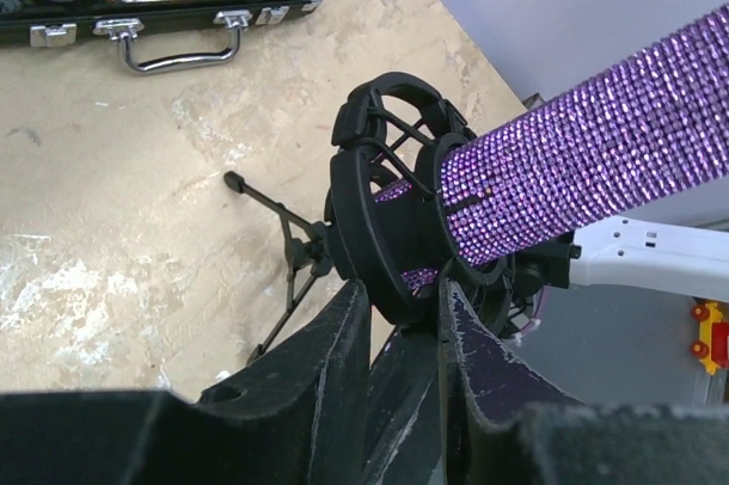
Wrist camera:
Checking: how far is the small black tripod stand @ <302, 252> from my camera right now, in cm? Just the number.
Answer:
45.5
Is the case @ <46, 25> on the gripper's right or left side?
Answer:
left
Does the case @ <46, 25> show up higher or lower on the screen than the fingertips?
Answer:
higher
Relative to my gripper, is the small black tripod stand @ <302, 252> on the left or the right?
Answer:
left
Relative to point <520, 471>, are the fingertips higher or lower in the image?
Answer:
higher
